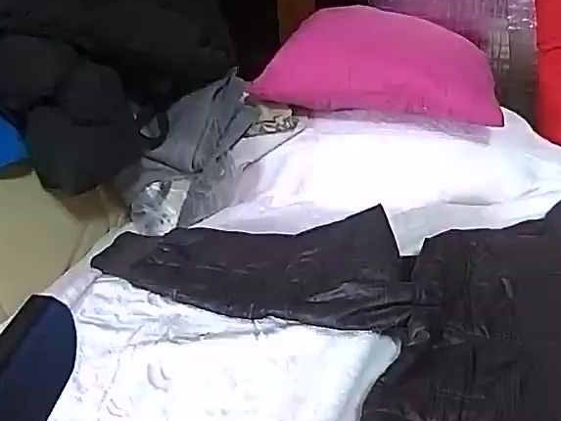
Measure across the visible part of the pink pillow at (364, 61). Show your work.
True span ≈ 36.7 cm
Endpoints: (275, 54), (491, 71)
Span in pixels = √((491 - 275)² + (71 - 54)²) = 217 px
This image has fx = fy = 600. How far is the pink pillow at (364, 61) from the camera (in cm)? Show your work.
Distance = focal length × true span / span in pixels = 600 × 36.7 / 217 = 101.5 cm
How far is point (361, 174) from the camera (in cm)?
91.0
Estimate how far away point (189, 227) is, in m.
0.785
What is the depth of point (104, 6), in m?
0.762
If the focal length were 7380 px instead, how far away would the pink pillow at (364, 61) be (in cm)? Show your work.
Distance = focal length × true span / span in pixels = 7380 × 36.7 / 217 = 1248.1 cm
